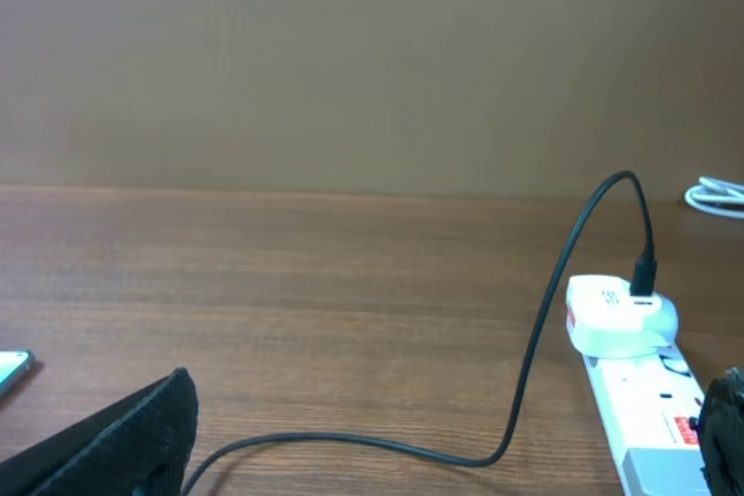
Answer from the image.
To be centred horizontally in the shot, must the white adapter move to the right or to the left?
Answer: Left
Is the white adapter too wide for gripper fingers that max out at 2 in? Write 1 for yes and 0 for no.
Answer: 1
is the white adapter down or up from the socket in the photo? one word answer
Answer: Up
